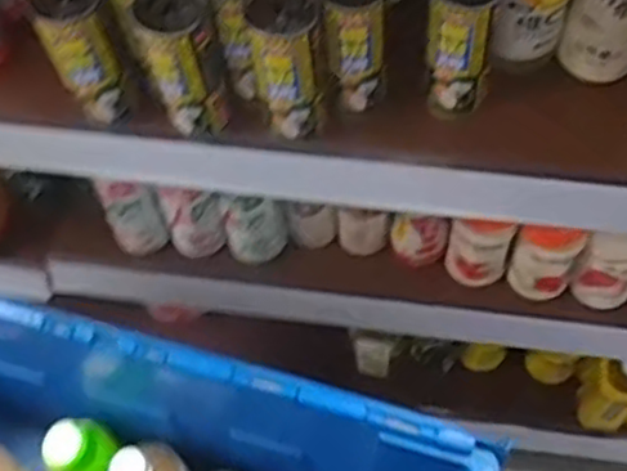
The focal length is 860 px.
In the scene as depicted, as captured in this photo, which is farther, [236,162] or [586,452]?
[586,452]

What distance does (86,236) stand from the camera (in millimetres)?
1032

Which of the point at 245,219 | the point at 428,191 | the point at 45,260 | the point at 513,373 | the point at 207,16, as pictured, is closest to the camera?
the point at 207,16

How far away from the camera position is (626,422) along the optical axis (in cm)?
112.3

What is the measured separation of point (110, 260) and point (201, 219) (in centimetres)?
17.6

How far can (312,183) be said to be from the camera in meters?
0.70

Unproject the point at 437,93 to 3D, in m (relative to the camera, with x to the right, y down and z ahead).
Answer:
(0.098, -0.113, 0.678)

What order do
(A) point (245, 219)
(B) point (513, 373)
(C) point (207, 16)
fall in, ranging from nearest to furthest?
(C) point (207, 16)
(A) point (245, 219)
(B) point (513, 373)

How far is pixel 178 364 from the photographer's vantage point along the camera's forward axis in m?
0.62

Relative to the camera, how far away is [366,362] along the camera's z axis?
1.12 metres

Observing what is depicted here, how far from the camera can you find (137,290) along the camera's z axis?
1.00 meters

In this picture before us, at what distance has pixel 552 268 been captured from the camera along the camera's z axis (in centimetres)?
87.2

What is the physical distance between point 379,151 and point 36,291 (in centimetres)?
51.1

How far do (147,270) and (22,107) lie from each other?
278 millimetres

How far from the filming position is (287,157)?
2.283 feet

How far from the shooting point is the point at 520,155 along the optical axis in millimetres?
684

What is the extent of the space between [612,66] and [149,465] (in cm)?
49.6

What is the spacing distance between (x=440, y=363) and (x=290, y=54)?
0.64 meters

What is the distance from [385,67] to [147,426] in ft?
1.23

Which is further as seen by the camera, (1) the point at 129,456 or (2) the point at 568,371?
(2) the point at 568,371

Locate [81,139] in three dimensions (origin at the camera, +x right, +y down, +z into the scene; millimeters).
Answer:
(-190, -79, 705)

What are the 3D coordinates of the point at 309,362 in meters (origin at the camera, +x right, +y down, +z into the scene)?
(-0.005, 0.174, 1.183)

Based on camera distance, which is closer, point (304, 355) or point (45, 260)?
point (45, 260)
